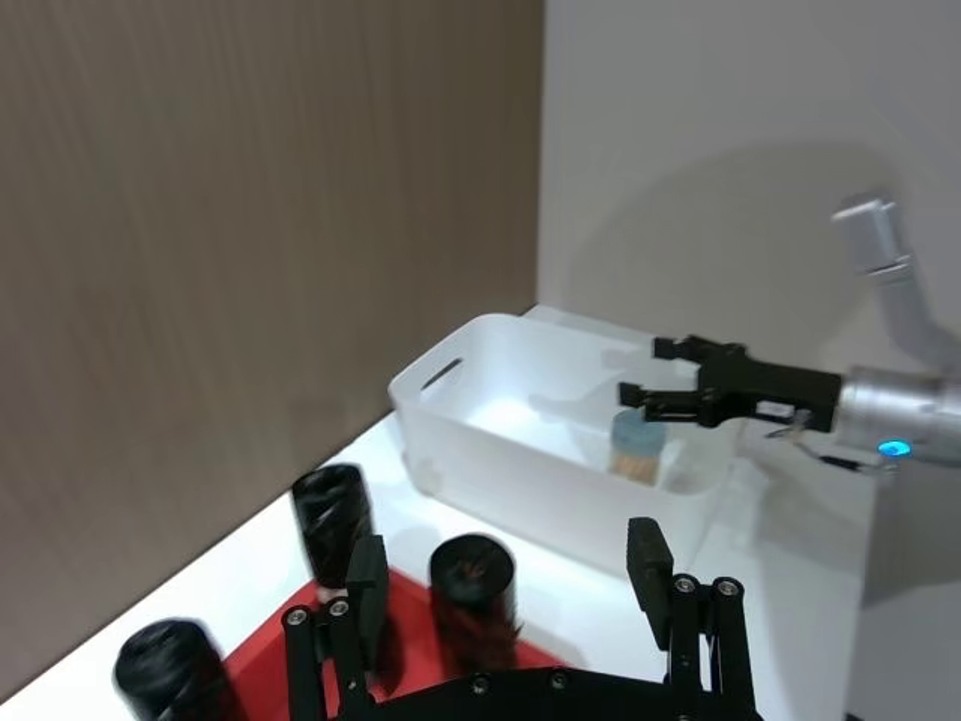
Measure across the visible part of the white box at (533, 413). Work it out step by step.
Physical size ≈ 30.0 cm
Opposite edges: (414, 363), (721, 493)
Size in pixels = √((721 − 414)² + (493 − 363)²) = 333 px
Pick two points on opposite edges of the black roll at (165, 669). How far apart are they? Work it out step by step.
Physical size ≈ 5.1 cm
Opposite edges: (114, 669), (224, 669)
Size in pixels = 224 − 114 = 110 px
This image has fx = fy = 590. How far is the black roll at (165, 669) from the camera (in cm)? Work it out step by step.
Depth = focal length × physical size ÷ size in pixels = 590 × 5.1 ÷ 110 = 27.4 cm
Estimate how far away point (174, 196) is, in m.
0.425
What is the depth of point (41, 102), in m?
0.346
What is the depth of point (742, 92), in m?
0.661
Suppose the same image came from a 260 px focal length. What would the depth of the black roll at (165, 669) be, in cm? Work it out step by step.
Depth = focal length × physical size ÷ size in pixels = 260 × 5.1 ÷ 110 = 12.1 cm
